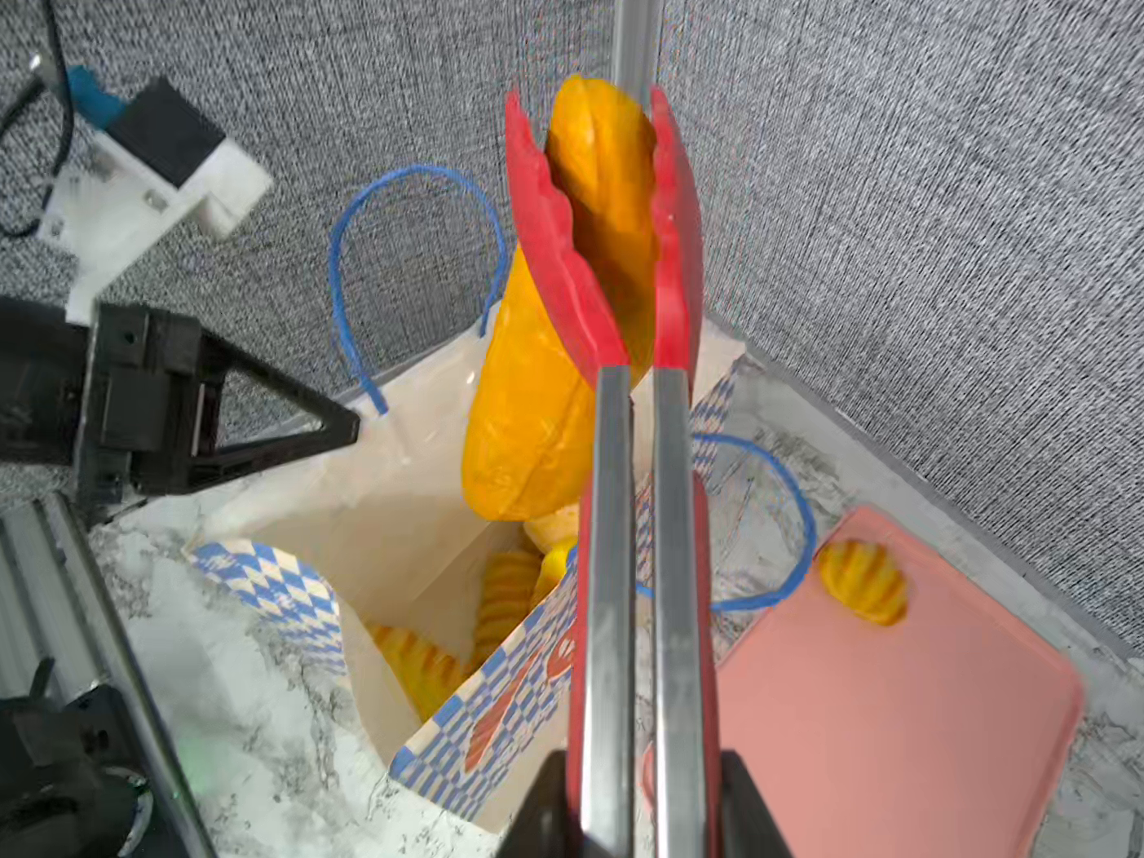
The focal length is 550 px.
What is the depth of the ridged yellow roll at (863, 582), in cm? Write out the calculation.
Physical size ≈ 6.5 cm
Endpoints: (837, 598), (895, 563)
Size in the image = √((895 - 837)² + (598 - 563)²) = 68 px
Distance from the camera = focal length × physical size / size in the image = 550 × 6.5 / 68 = 52.6 cm
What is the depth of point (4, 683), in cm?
44.3
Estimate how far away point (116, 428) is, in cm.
19.4
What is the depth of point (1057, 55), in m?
0.42
